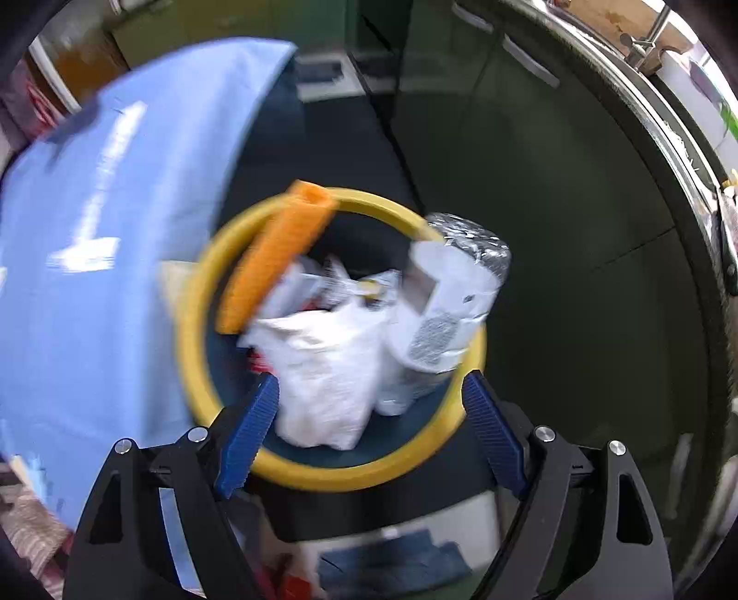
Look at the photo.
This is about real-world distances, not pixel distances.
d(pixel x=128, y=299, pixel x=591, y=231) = 48.7 cm
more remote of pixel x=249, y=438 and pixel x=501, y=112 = Pixel x=501, y=112
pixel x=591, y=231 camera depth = 24.9 cm
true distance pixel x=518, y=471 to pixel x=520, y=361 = 48.0 cm
